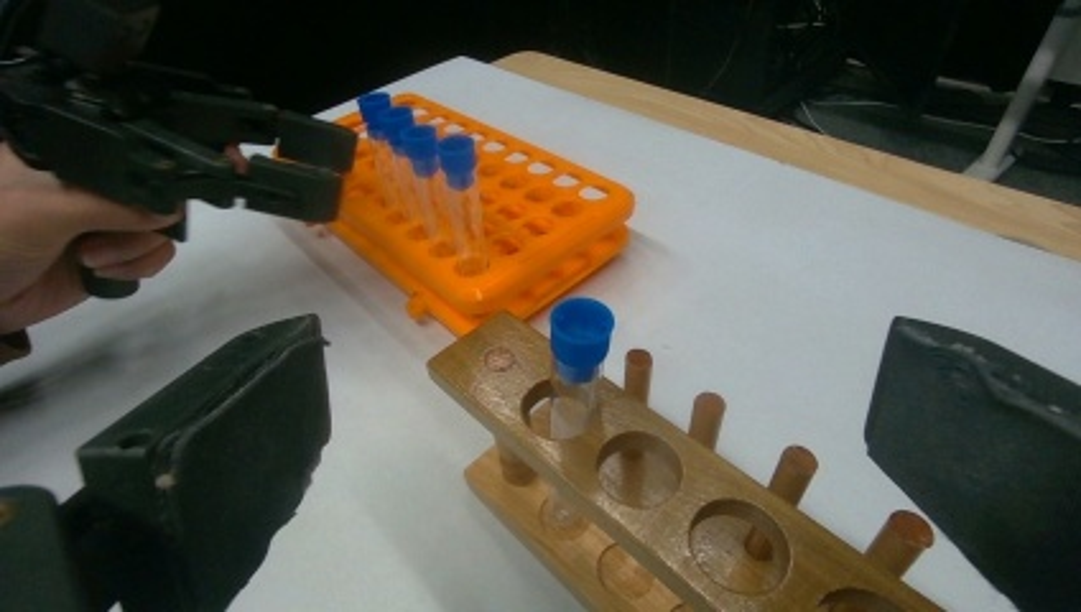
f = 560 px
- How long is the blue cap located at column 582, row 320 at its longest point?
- Roughly 0.8 in.
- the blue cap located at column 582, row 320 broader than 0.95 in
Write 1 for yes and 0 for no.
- 0
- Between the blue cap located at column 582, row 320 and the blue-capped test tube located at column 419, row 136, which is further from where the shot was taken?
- The blue-capped test tube is deeper.
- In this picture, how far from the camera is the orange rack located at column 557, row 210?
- 12.3 in.
